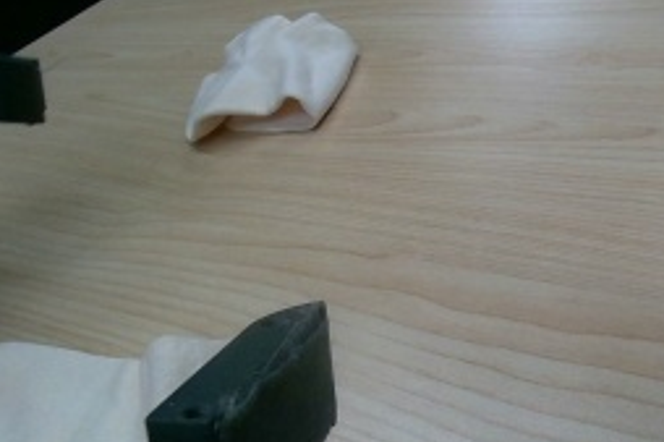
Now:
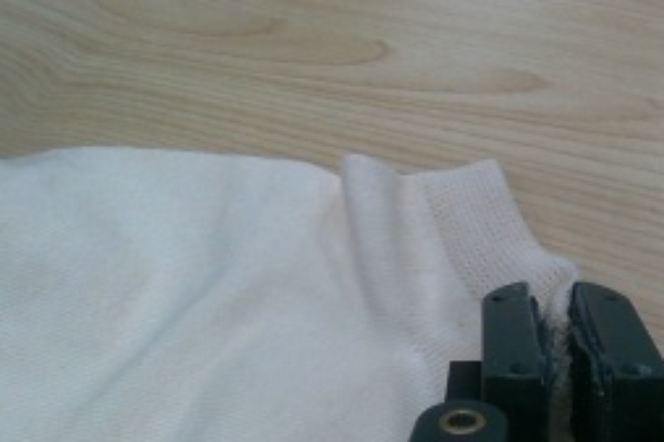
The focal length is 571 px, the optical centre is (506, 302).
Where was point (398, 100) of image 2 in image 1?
[401, 139]
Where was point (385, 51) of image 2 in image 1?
[394, 115]
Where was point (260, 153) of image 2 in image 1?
[327, 174]
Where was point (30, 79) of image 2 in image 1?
[200, 156]
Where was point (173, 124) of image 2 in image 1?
[279, 167]
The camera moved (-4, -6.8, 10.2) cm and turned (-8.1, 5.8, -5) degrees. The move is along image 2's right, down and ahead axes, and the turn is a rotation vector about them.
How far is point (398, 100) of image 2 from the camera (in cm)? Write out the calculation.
Same point in image 1: (401, 139)
Lens distortion: small
Corrected for the turn = (401, 139) rotated by (8.1, -5.8, 5) degrees = (352, 30)
Disparity in y = 30 - 100 = -70 px
Pixels from centre = 30 - 302 = -272 px
Depth = (focal length × move down - pixels from centre × move ahead) / disparity = (571 × (-6.8) - (-272) × 10.2) / (-70) = (-3882.8 - (-2774.4)) / (-70) = -1108.4 / (-70) = 15.8 cm
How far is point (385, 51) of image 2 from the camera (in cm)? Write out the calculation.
Same point in image 1: (394, 115)
Lens distortion: small
Corrected for the turn = (394, 115) rotated by (8.1, -5.8, 5) degrees = (346, 2)
Disparity in y = 2 - 51 = -49 px
Pixels from centre = 2 - 302 = -300 px
Depth = (focal length × move down - pixels from centre × move ahead) / disparity = (571 × (-6.8) - (-300) × 10.2) / (-49) = (-3882.8 - (-3060)) / (-49) = -822.8 / (-49) = 16.8 cm
